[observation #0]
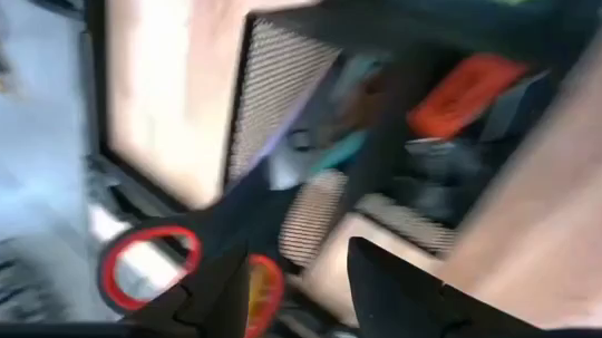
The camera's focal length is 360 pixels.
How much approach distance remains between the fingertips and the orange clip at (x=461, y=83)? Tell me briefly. Something like 0.081 meters.
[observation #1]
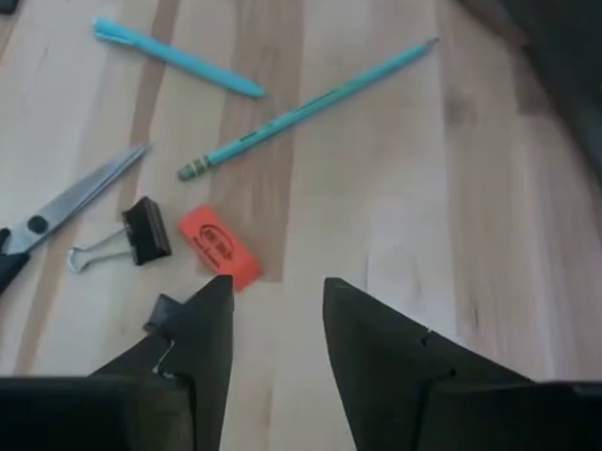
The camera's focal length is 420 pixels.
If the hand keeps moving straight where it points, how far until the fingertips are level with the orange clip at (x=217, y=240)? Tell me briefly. 0.112 meters more.
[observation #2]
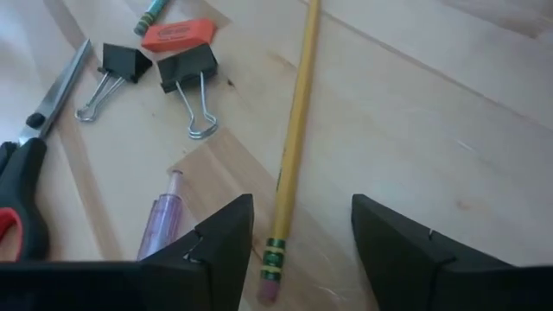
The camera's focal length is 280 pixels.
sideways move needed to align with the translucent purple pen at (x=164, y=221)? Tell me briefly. Something like 0.058 meters left.
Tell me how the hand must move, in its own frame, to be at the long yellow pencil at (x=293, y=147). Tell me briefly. Head 0.004 meters left, 0.016 meters up and 0.023 meters forward.
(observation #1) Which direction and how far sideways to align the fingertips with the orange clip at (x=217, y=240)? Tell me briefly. I'd say 0.022 meters left.
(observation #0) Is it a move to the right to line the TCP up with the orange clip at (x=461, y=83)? yes
